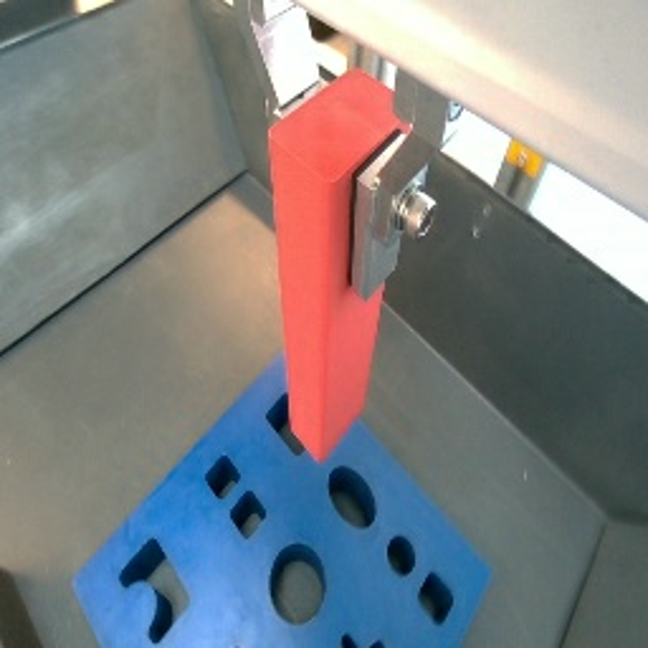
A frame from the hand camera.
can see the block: Yes
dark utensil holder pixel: Not in frame
